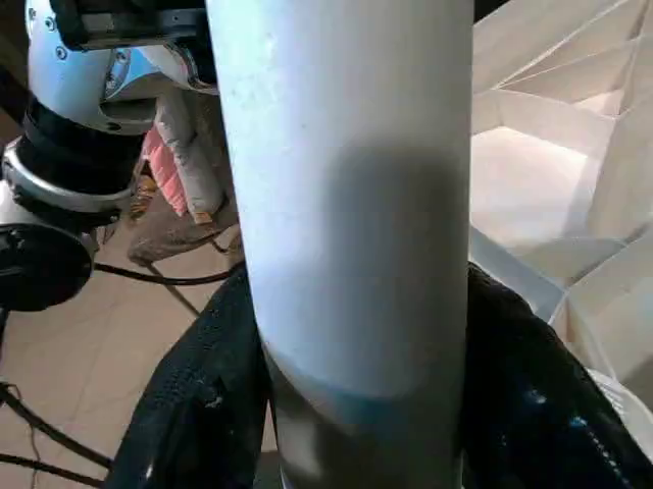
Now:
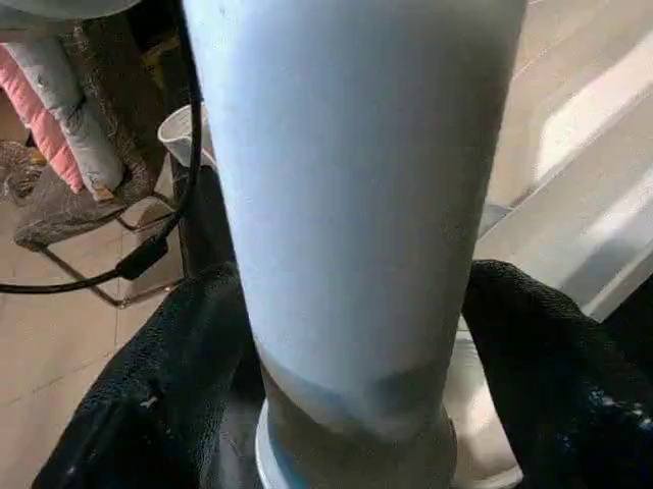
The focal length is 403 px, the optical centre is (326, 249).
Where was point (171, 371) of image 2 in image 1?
on the gripper
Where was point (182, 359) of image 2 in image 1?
on the gripper
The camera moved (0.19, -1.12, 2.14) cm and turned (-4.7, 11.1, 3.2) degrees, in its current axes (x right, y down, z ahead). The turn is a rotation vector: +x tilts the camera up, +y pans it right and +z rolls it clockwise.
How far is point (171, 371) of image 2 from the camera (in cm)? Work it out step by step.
Same point in image 1: it moves with the camera, so can't triangulate
Depth ≈ 6.4 cm
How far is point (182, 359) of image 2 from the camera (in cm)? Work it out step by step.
Same point in image 1: it moves with the camera, so can't triangulate
Depth ≈ 6.7 cm
